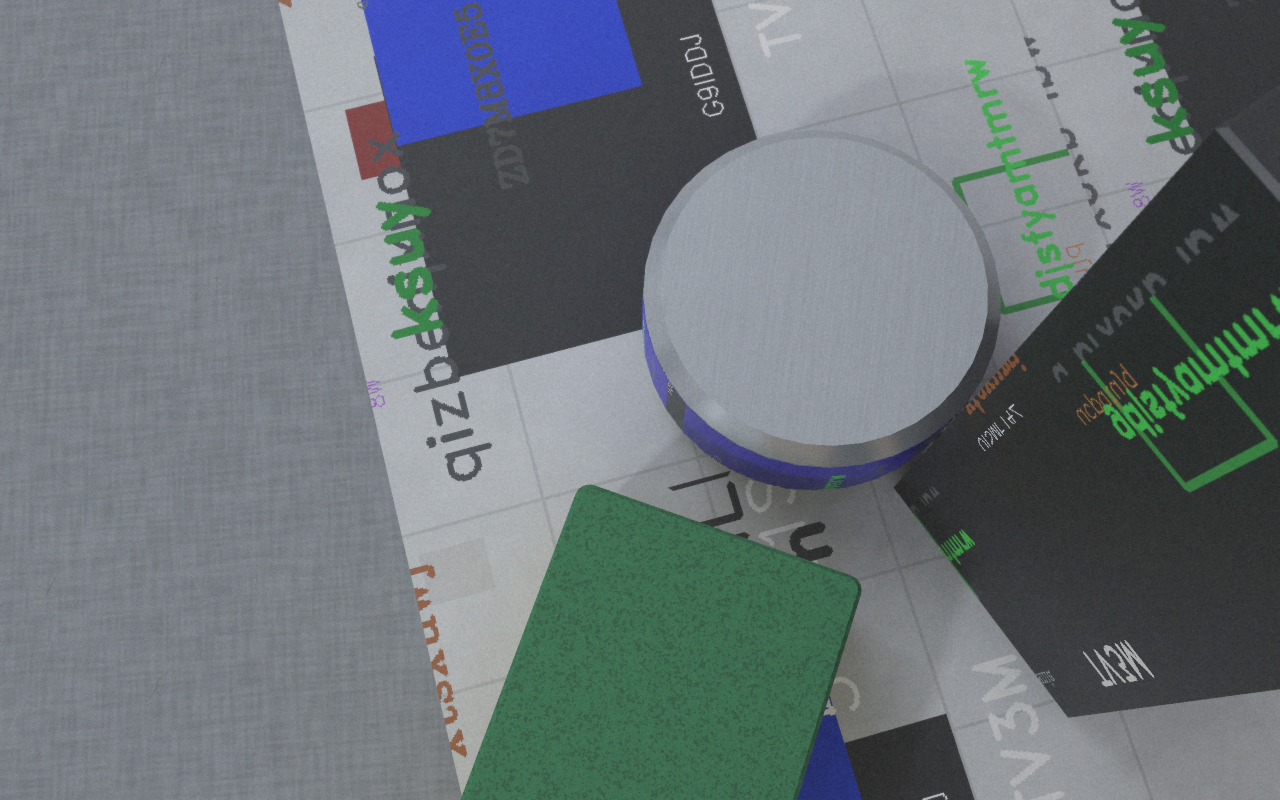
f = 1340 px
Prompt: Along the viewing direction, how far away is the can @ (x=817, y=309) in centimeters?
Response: 31.4 centimetres

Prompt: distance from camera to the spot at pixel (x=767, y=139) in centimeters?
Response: 32.9 centimetres

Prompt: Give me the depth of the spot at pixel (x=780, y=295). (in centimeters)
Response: 31.5 centimetres

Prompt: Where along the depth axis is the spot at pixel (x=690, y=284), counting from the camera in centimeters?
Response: 31.6 centimetres

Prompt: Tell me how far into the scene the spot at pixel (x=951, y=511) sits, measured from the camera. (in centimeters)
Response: 30.9 centimetres

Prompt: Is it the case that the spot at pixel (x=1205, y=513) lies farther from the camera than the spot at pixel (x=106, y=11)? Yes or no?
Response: No

